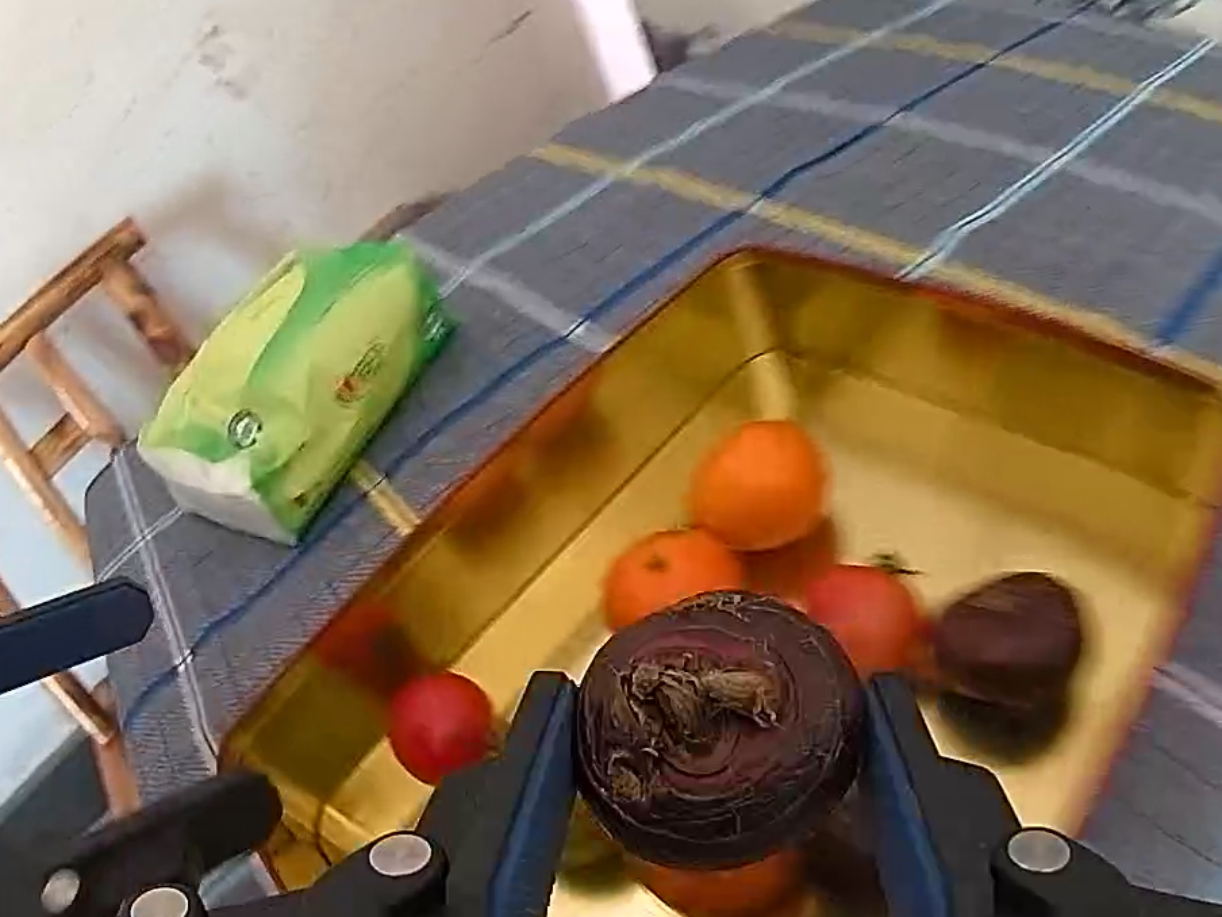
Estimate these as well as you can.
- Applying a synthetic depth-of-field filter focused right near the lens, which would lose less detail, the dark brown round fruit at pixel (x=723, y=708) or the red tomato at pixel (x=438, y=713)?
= the dark brown round fruit
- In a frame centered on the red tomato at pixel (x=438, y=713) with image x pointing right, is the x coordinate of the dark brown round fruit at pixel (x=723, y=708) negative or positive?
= positive
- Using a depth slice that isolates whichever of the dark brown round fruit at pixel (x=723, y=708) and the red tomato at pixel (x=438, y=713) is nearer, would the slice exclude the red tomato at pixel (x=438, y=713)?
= yes
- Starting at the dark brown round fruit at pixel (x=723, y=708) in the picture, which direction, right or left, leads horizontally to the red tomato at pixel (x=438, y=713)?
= left
